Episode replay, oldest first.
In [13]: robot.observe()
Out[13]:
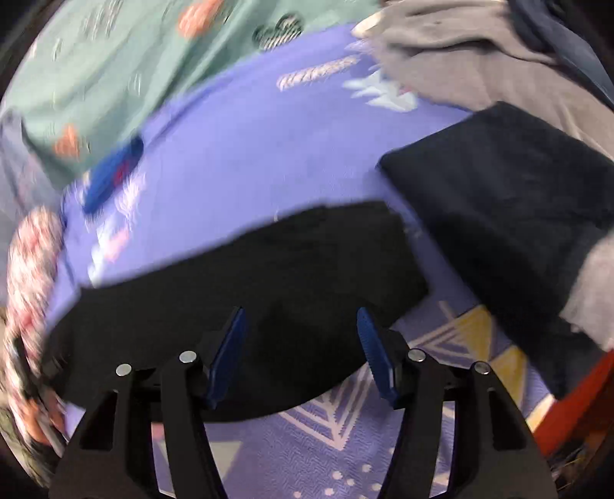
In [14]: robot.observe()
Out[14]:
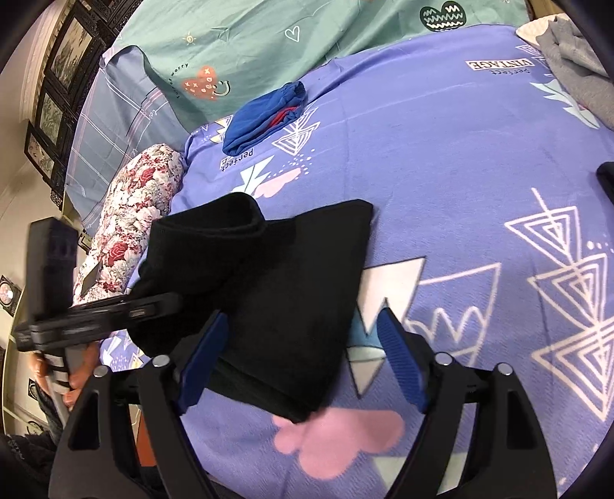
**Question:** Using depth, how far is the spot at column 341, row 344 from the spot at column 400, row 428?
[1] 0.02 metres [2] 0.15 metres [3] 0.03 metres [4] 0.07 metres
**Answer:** [4]

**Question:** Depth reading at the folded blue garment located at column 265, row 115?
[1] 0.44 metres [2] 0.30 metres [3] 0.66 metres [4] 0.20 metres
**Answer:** [1]

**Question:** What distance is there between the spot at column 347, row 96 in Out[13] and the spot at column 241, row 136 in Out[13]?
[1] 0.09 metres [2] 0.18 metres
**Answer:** [2]

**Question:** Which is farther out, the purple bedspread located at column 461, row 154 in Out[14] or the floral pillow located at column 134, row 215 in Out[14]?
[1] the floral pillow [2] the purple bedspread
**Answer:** [1]

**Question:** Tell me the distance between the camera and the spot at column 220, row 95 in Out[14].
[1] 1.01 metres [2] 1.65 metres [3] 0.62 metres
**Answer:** [3]

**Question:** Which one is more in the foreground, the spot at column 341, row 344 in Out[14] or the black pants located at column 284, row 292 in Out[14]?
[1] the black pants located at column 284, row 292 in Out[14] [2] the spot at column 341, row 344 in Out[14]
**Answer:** [2]

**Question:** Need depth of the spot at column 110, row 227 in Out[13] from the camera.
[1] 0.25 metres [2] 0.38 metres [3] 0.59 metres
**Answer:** [2]

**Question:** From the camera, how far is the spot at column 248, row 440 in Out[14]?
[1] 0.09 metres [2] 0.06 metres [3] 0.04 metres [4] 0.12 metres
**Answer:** [4]

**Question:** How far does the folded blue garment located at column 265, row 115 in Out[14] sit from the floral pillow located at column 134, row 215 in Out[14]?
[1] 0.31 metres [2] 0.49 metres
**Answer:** [2]

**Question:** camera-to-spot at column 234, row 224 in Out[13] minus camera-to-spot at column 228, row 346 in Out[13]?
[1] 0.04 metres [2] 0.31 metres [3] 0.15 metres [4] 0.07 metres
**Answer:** [3]

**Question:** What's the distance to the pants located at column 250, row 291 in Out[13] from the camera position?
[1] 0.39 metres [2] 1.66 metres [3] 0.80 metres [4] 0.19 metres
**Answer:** [4]

